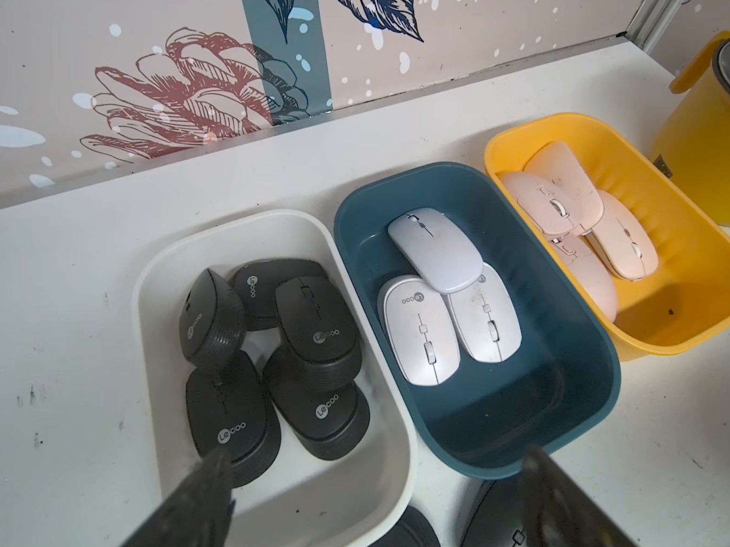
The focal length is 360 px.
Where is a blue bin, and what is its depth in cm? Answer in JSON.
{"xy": [528, 400], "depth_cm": 31.3}
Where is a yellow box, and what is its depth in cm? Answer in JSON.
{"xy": [700, 293], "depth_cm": 35.2}
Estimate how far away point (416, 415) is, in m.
0.246
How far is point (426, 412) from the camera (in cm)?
30.3
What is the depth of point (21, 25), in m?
0.332
